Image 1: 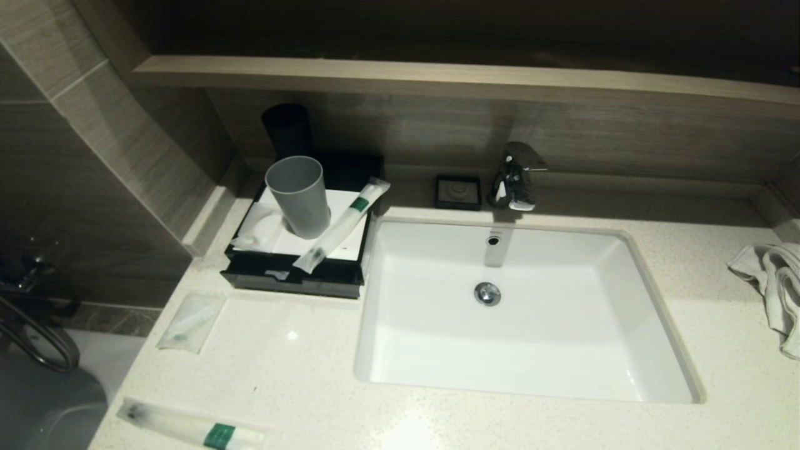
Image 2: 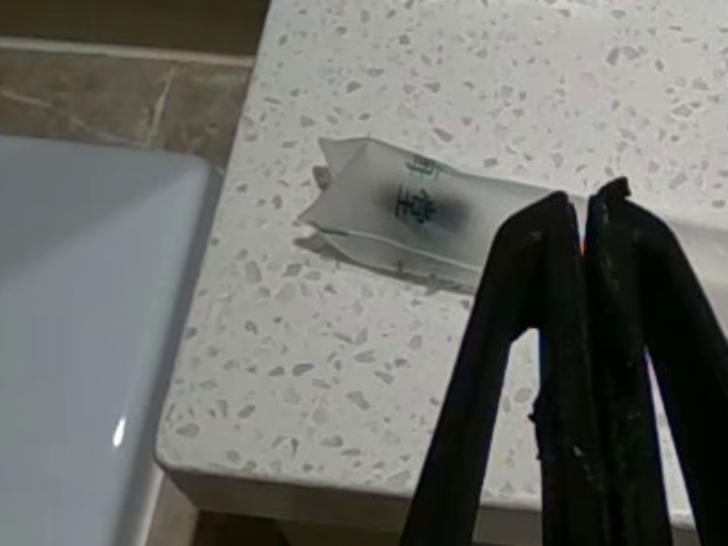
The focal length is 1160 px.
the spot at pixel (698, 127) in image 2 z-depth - 295 mm.
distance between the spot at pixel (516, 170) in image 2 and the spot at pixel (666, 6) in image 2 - 69 mm.
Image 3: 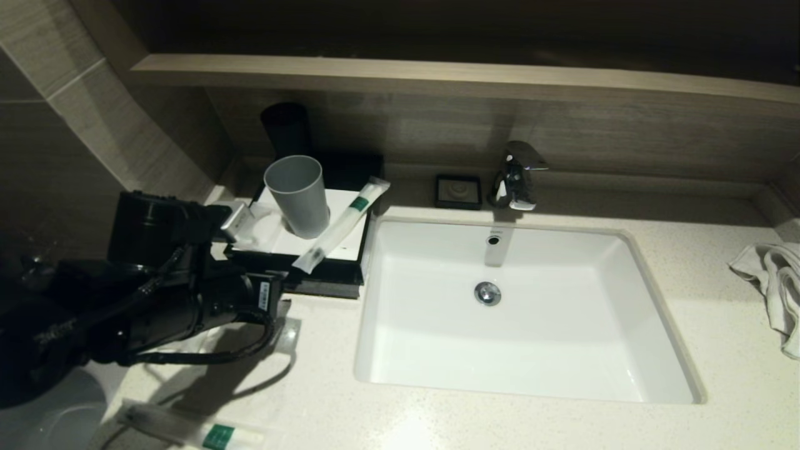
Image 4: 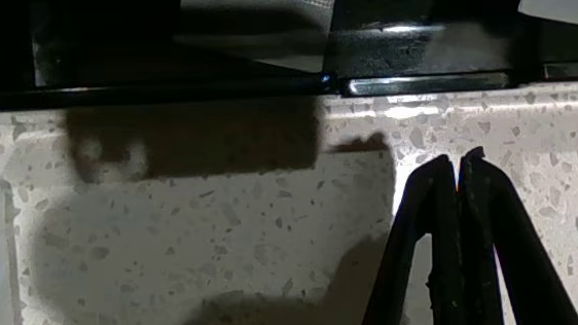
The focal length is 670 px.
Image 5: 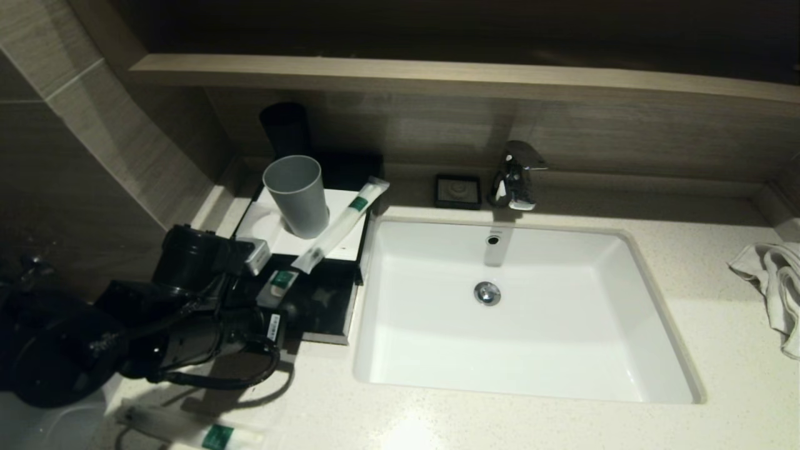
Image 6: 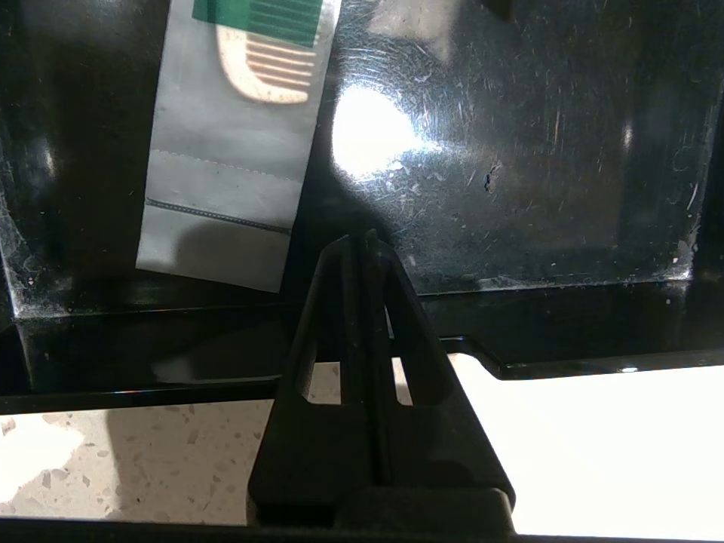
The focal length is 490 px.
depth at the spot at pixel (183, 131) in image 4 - 199 mm.
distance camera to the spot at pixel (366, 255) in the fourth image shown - 196 mm.
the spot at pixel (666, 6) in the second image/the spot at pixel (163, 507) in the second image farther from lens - The spot at pixel (163, 507) in the second image.
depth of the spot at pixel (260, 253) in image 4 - 197 mm.
